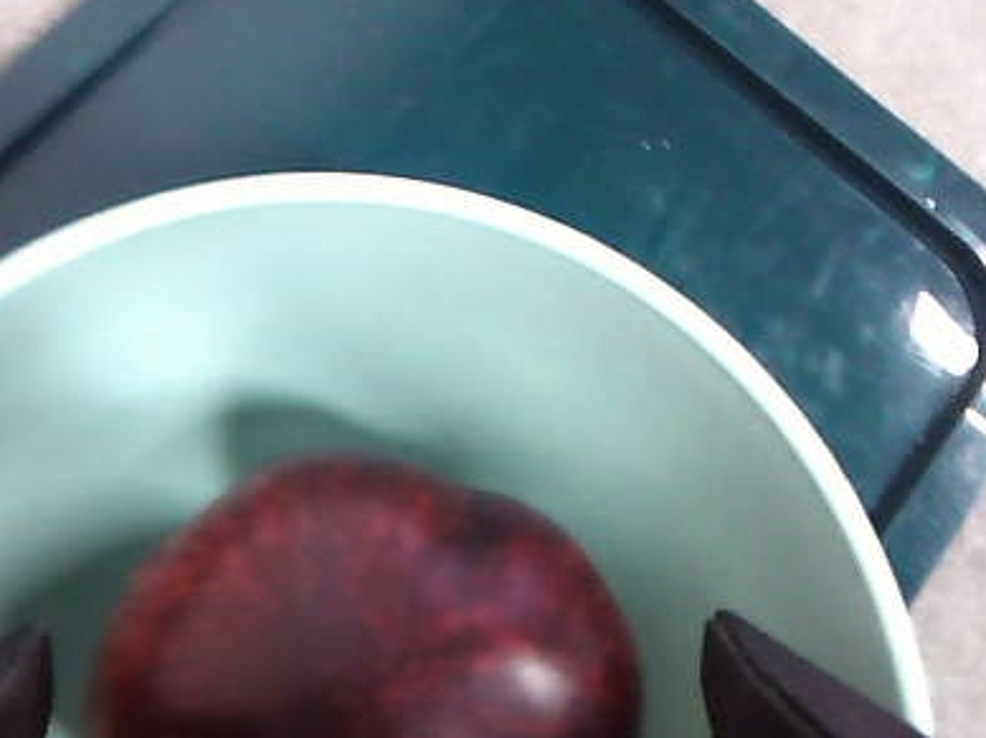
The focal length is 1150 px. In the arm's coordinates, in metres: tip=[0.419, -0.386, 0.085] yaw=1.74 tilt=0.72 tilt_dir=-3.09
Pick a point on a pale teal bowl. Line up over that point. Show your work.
Pale teal bowl: at (6, 447)
Spot straight below the gripper: (391, 651)
Offset right in the image: about -0.045 m
Offset up in the image: about 0.025 m
Image right, in the arm's axes = (cos(yaw), sin(yaw)) = (cos(1.74), sin(1.74)) = (-0.168, 0.986)
Image up, in the arm's axes = (-sin(yaw), cos(yaw)) = (-0.986, -0.168)
Move = offset right * image right + offset up * image up = -0.045 * (-0.168, 0.986) + 0.025 * (-0.986, -0.168) = (-0.017, -0.049) m
Goal = tip + move = (0.419, -0.386) + (-0.017, -0.049) = (0.402, -0.435) m
Distance to move = sqrt((-0.017)^2 + (-0.049)^2) = 0.052 m
Lined up before the move (within 0.02 m)? 0.052 >= 0.02, so no
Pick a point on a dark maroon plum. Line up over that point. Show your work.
Dark maroon plum: at (363, 716)
Spot straight below the gripper: (391, 651)
Offset right in the image: about -0.004 m
Offset up in the image: about -0.007 m
Image right, in the arm's axes = (cos(yaw), sin(yaw)) = (cos(1.74), sin(1.74)) = (-0.168, 0.986)
Image up, in the arm's axes = (-sin(yaw), cos(yaw)) = (-0.986, -0.168)
Move = offset right * image right + offset up * image up = -0.004 * (-0.168, 0.986) + (-0.007) * (-0.986, -0.168) = (0.008, -0.003) m
Goal = tip + move = (0.419, -0.386) + (0.008, -0.003) = (0.427, -0.389) m
Distance to move = sqrt(0.008^2 + (-0.003)^2) = 0.009 m
Lined up before the move (within 0.02 m)? 0.009 < 0.02, so yes
